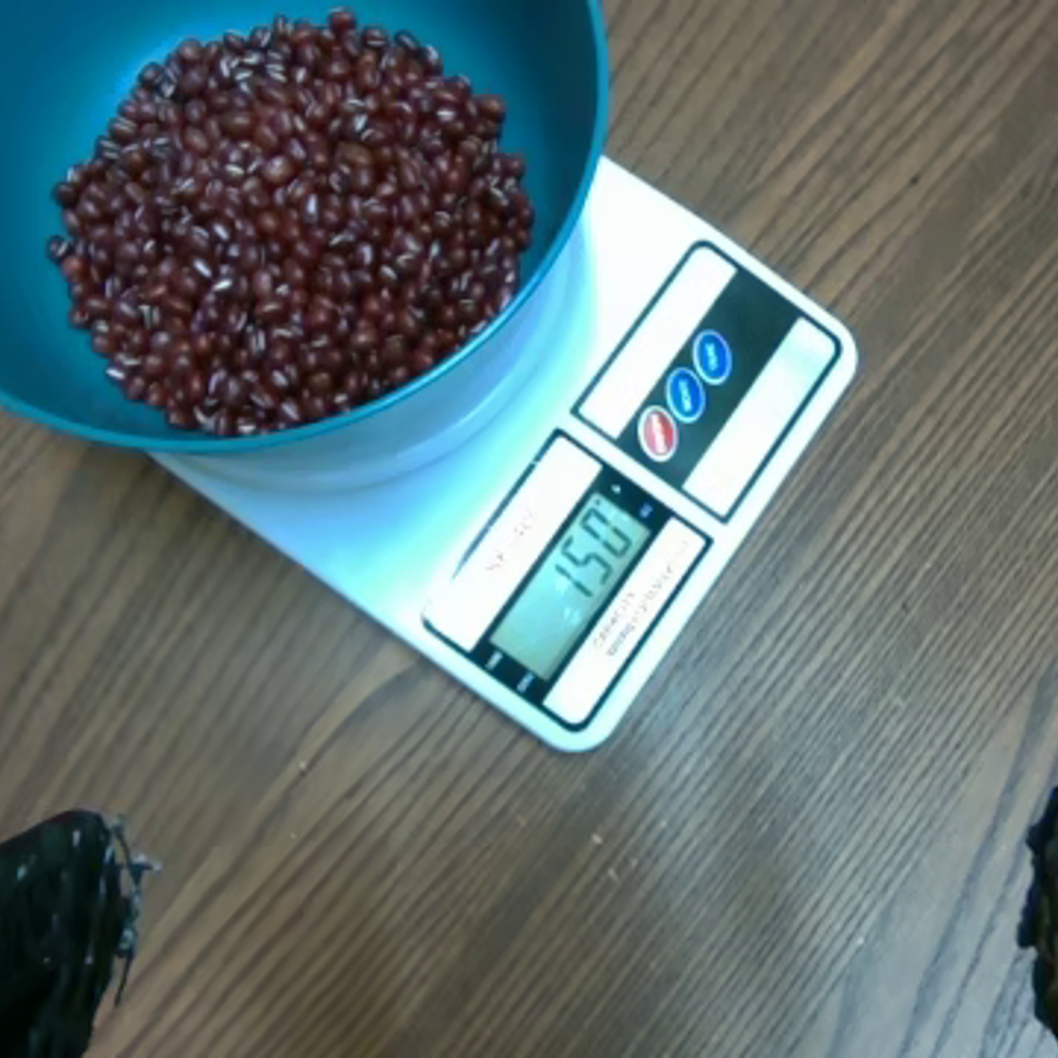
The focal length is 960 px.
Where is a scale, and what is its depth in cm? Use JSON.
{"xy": [530, 512], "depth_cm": 27.0}
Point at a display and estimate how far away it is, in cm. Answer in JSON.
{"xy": [574, 583], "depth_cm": 27.0}
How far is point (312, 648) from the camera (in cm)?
28.2
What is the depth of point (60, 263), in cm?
24.9
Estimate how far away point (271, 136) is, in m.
0.248
